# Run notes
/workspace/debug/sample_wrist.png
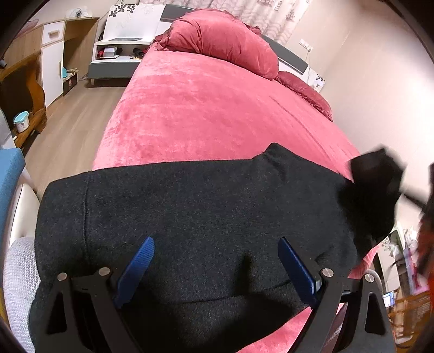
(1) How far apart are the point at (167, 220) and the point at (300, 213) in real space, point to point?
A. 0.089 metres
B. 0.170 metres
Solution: B
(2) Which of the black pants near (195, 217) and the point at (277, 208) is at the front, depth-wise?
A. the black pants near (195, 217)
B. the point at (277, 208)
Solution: A
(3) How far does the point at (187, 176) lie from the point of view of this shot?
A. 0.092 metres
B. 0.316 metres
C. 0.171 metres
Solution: C
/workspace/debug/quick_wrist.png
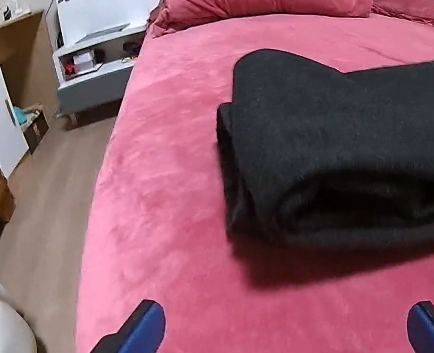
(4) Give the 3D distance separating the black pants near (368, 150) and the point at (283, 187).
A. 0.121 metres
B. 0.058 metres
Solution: B
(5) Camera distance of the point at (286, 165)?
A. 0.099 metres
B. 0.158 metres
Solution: B
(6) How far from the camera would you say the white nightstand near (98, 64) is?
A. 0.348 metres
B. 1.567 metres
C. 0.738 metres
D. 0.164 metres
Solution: B
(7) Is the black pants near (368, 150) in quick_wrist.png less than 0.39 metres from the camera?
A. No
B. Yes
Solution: B
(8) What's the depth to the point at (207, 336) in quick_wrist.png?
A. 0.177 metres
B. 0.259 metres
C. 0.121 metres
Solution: A
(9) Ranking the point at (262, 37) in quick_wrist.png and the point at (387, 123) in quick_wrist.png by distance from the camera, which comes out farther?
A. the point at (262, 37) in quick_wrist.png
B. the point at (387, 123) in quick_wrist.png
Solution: A
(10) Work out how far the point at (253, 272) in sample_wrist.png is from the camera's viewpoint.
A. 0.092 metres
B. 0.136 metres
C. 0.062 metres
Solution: B
